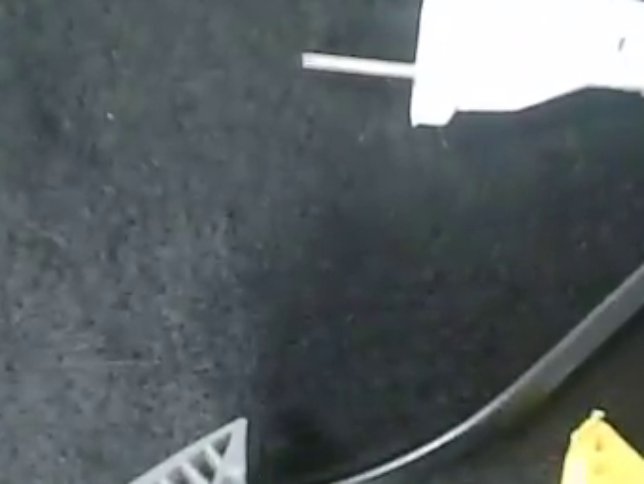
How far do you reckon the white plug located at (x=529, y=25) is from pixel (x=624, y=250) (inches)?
1.4 inches

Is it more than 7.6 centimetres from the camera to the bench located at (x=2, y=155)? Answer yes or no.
yes

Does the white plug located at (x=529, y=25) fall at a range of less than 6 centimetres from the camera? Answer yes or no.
no

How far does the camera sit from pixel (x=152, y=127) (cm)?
11.9 centimetres

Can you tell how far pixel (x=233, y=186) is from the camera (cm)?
12.0 centimetres

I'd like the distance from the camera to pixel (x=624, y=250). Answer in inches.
4.7 inches

